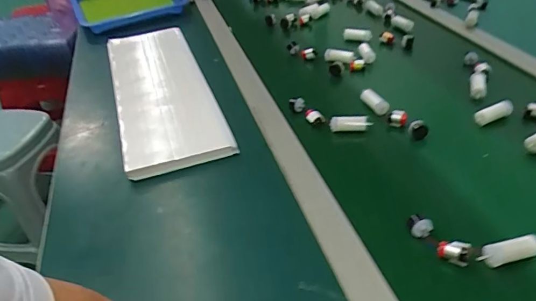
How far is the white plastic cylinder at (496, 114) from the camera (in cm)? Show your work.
Opposite edges: (474, 120), (513, 105)
Real size ~ 5.8 cm
Size in pixels = sqrt((513 - 474)**2 + (120 - 105)**2) = 42 px
Focal length ~ 430 px
Distance from the camera = focal length * real size / size in pixels = 430 * 5.8 / 42 = 59.4 cm
